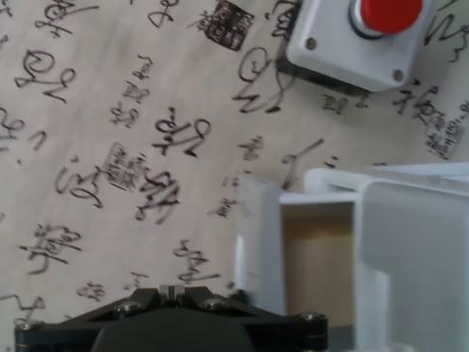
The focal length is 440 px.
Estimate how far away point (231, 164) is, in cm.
32.2
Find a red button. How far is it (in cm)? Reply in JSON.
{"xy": [388, 15], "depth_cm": 23.1}
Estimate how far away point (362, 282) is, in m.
0.227
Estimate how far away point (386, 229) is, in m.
0.202
